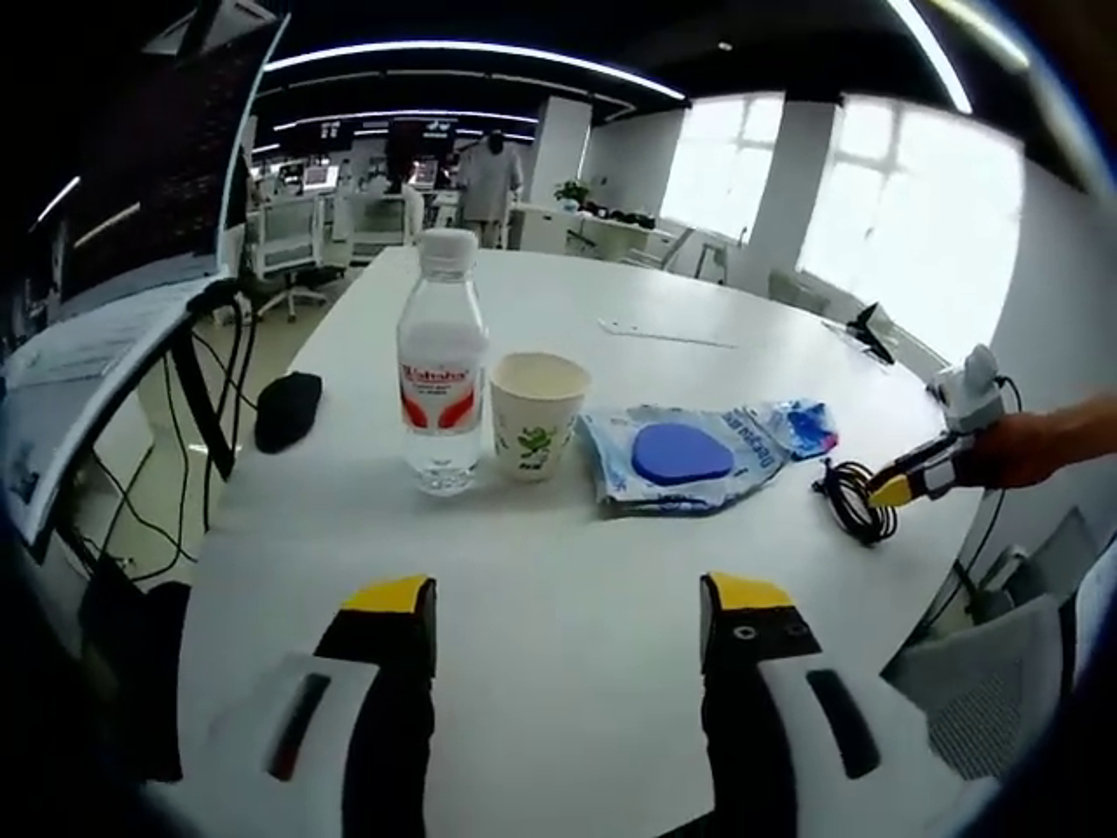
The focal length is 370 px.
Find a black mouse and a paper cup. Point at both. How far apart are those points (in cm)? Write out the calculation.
Black mouse: pixel (288, 400), depth ≈ 25.9 cm
Paper cup: pixel (536, 418), depth ≈ 24.1 cm
Gap across the image ≈ 23.1 cm
Depth gap = 25.9 - 24.1 = 1.8 cm
Total distance = sqrt(gap across the image^2 + depth gap^2) = sqrt(23.1^2 + 1.8^2) = 23.2 cm
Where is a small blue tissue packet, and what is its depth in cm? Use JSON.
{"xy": [676, 461], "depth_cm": 32.1}
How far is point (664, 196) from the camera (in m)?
4.075
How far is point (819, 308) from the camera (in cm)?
217.6
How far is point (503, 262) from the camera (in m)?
0.854
